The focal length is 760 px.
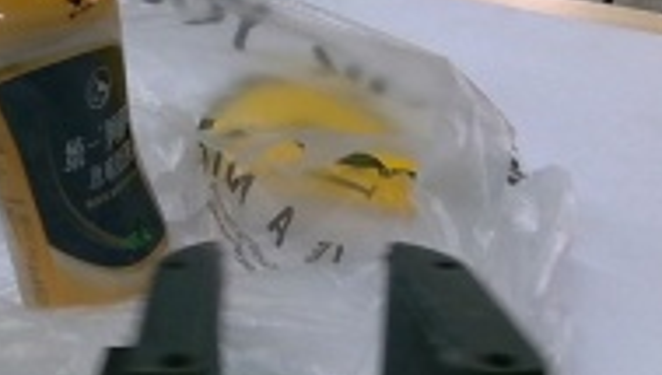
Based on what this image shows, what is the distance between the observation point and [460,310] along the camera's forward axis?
0.088 meters

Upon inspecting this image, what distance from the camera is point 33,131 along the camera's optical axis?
217mm

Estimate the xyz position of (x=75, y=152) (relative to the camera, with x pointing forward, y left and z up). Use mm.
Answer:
(227, 78, 11)

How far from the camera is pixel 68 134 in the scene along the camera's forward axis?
0.223m

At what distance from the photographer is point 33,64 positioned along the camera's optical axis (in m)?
0.208

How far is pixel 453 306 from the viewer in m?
0.088

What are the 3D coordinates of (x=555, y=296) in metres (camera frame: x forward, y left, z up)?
(0.279, -0.078, -0.039)

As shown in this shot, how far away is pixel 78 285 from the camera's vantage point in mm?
249

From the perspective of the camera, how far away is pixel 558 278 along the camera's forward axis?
0.940 feet

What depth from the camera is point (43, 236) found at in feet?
0.780

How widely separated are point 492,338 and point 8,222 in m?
0.200

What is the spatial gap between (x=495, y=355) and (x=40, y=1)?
17.1 centimetres

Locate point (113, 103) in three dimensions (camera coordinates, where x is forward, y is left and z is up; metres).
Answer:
(0.230, 0.067, 0.026)

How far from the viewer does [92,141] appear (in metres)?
0.229
